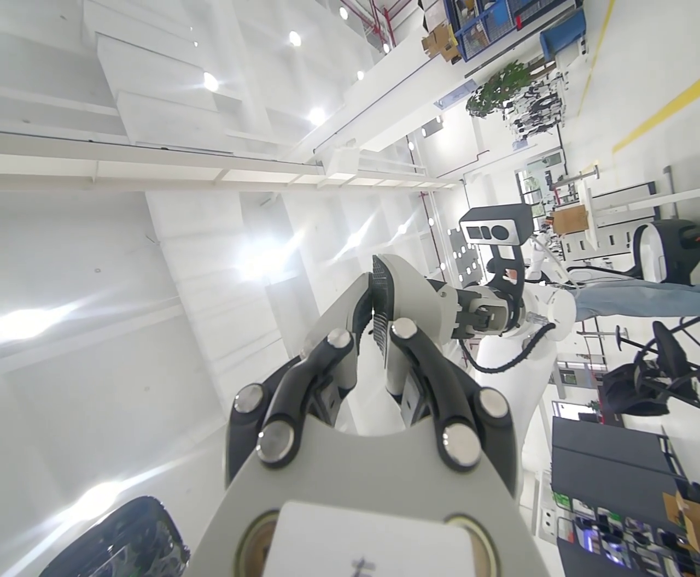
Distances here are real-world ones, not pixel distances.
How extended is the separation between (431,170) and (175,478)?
8.918 metres

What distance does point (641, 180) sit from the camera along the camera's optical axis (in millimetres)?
2735

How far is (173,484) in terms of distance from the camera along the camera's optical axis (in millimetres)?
3725

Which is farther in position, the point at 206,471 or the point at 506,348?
the point at 206,471

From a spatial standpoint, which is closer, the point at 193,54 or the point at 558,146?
the point at 193,54

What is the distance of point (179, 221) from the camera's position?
4004mm

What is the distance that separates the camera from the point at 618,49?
103.32 inches

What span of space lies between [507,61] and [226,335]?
6.794m

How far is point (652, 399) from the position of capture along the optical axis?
1709mm

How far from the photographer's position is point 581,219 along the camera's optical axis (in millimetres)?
2246

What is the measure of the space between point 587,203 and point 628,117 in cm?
163.4

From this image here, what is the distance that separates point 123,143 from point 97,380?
10.606 ft

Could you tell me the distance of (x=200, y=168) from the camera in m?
3.624

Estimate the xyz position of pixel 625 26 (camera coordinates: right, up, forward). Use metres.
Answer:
(2.501, 2.394, 2.364)

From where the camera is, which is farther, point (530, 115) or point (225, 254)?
point (530, 115)

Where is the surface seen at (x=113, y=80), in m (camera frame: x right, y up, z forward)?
(-3.278, 2.406, 3.083)

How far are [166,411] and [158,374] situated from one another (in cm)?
59.1

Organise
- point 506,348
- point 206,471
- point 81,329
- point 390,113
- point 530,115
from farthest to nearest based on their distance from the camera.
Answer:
point 530,115, point 390,113, point 206,471, point 81,329, point 506,348

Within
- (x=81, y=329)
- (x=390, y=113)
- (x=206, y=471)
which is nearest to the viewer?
(x=81, y=329)

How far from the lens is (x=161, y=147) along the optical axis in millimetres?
3352

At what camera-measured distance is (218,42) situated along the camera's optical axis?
3.947 metres

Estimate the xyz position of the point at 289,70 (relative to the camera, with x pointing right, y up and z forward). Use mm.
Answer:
(-1595, 3889, 4762)

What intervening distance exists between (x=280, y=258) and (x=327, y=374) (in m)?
5.321
